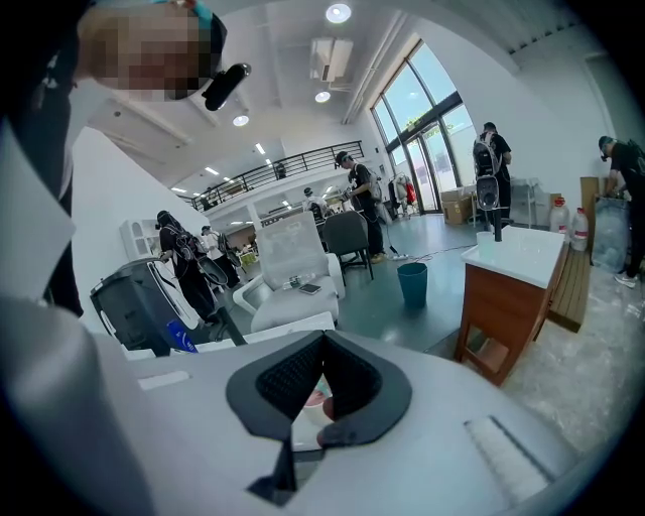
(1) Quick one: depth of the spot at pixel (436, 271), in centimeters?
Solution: 134.7 centimeters
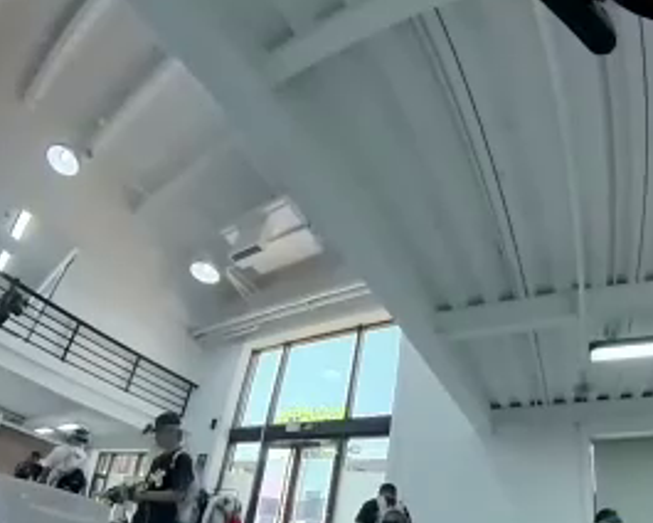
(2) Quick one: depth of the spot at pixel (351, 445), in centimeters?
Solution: 463.8 centimeters
